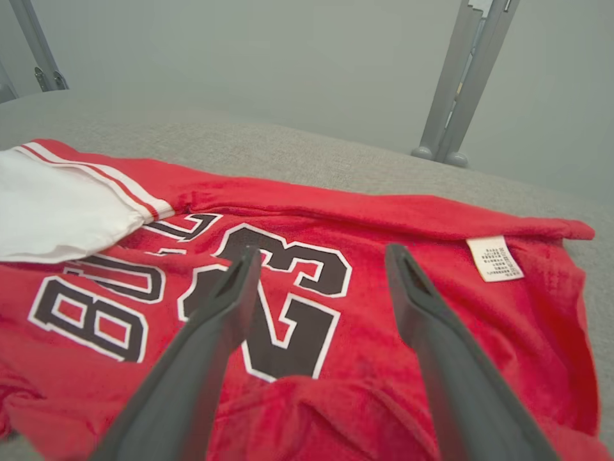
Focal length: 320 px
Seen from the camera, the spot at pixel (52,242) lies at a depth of 17.5 centimetres.
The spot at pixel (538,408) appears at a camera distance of 13.8 centimetres.
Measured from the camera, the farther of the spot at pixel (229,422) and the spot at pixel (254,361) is the spot at pixel (254,361).
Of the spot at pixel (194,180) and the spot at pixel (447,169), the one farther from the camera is the spot at pixel (447,169).
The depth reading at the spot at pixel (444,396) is 6.4 centimetres.
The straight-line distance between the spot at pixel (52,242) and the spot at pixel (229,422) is 14.2 centimetres.
